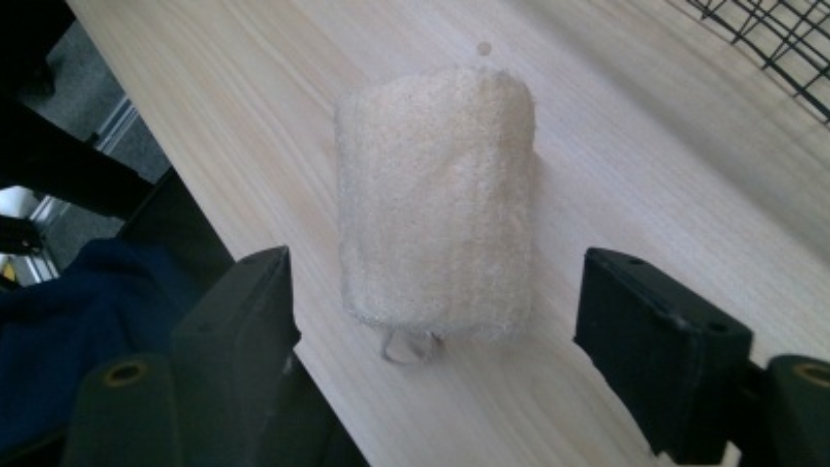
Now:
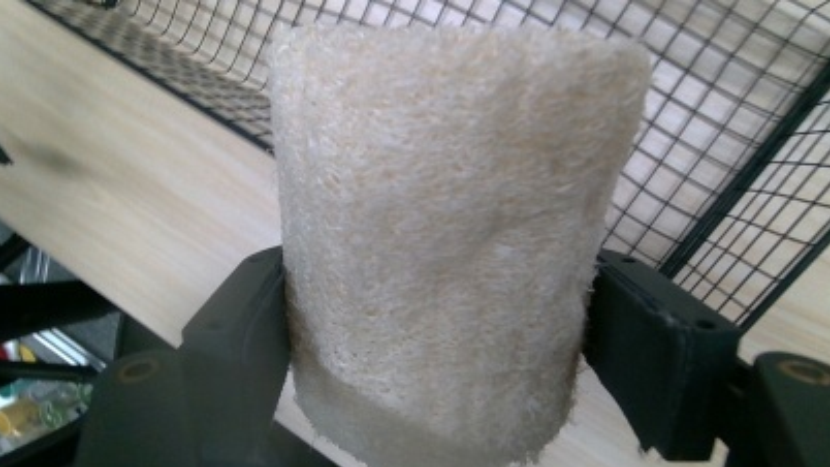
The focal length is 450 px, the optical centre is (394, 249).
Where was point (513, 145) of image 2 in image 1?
moved
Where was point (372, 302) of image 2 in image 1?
moved
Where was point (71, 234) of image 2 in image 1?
[139, 33]
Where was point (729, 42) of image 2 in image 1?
out of view
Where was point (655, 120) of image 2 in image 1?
out of view
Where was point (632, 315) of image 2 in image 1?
on the gripper
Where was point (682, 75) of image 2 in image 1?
out of view
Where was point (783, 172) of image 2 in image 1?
out of view
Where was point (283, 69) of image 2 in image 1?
moved
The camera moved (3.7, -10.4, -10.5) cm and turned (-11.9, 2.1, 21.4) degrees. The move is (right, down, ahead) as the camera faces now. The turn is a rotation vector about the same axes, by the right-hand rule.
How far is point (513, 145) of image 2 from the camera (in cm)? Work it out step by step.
In image 1: it moved, so can't triangulate
Depth by eye ≈ 6.0 cm
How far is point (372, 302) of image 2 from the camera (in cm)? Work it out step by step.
In image 1: it moved, so can't triangulate
Depth by eye ≈ 7.2 cm
